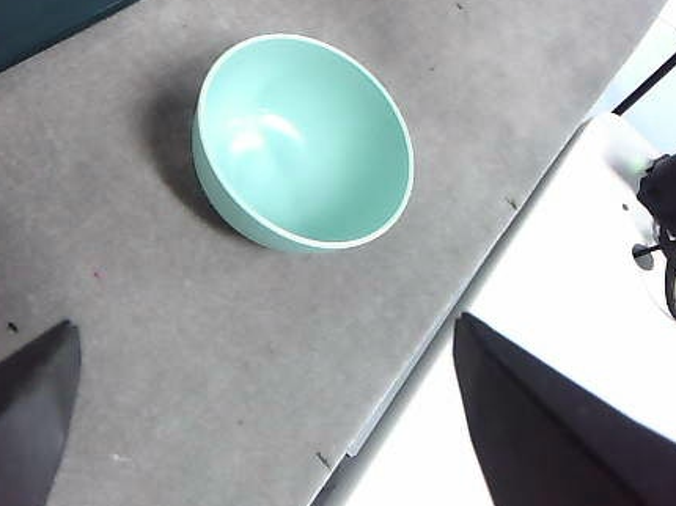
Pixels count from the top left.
Q: How far ahead of the fingertips is the teal bowl at 302,143, measured along the gripper's pointing direction? Roughly is fine.
A: 29cm
Q: Tell me the sideways offset of the teal bowl at 302,143 relative to the end effector. Roughly is fine.
A: 2cm to the right
